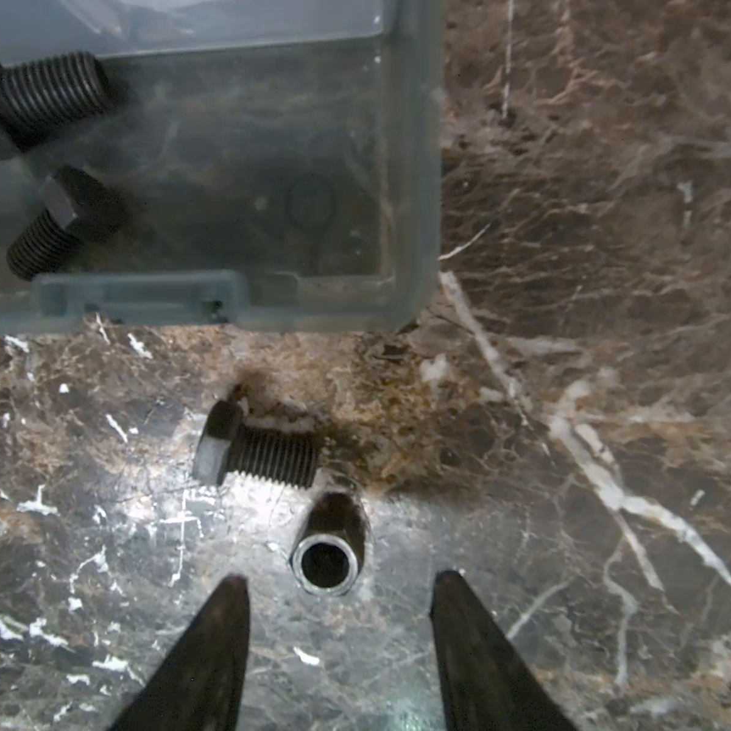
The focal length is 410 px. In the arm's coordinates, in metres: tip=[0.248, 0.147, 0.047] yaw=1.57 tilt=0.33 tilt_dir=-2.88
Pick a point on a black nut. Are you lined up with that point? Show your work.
Black nut: at (328, 552)
Going straight down, the gripper lands at: (351, 524)
Offset right in the picture ≈ -0.007 m
Offset up in the picture ≈ -0.010 m
Picture right, in the arm's axes = (cos(yaw), sin(yaw)) = (cos(1.57), sin(1.57)) = (0.001, 1.000)
Picture up, in the arm's axes = (-sin(yaw), cos(yaw)) = (-1.000, 0.001)
Move = offset right * picture right + offset up * picture up = -0.007 * (0.001, 1.000) + (-0.010) * (-1.000, 0.001) = (0.010, -0.007) m
Goal = tip + move = (0.248, 0.147) + (0.010, -0.007) = (0.258, 0.140) m
Distance to move = sqrt(0.010^2 + (-0.007)^2) = 0.012 m
Lined up (within 0.02 m)? 0.012 < 0.02, so yes
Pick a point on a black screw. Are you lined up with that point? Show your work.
Black screw: at (258, 452)
Going straight down, the gripper lands at: (351, 524)
Offset right in the picture ≈ -0.027 m
Offset up in the picture ≈ 0.022 m
Picture right, in the arm's axes = (cos(yaw), sin(yaw)) = (cos(1.57), sin(1.57)) = (0.001, 1.000)
Picture up, in the arm's axes = (-sin(yaw), cos(yaw)) = (-1.000, 0.001)
Move = offset right * picture right + offset up * picture up = -0.027 * (0.001, 1.000) + 0.022 * (-1.000, 0.001) = (-0.022, -0.027) m
Goal = tip + move = (0.248, 0.147) + (-0.022, -0.027) = (0.226, 0.120) m
Distance to move = sqrt((-0.022)^2 + (-0.027)^2) = 0.035 m
Lined up (within 0.02 m)? 0.035 >= 0.02, so no
